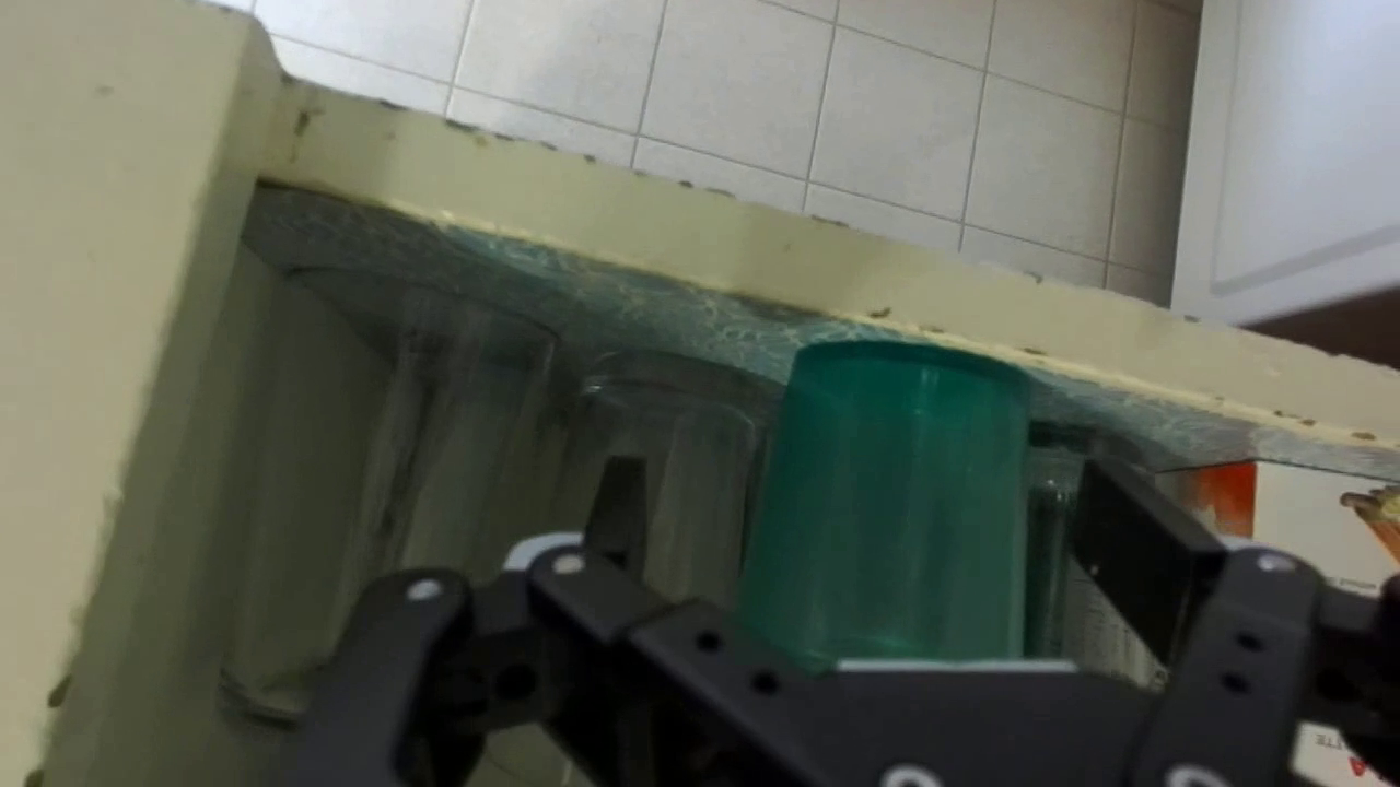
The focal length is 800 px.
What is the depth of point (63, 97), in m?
0.131
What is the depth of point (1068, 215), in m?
0.550
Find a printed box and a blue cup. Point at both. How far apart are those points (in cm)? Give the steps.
Printed box: at (1330, 526), depth ≈ 25.5 cm
Blue cup: at (900, 503), depth ≈ 19.4 cm
Gap across the image ≈ 15.2 cm
Depth gap = 25.5 − 19.4 = 6.1 cm
Total distance = √(gap across the image² + depth gap²) = √(15.2² + 6.1²) = 16.4 cm
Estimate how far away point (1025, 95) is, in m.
0.550
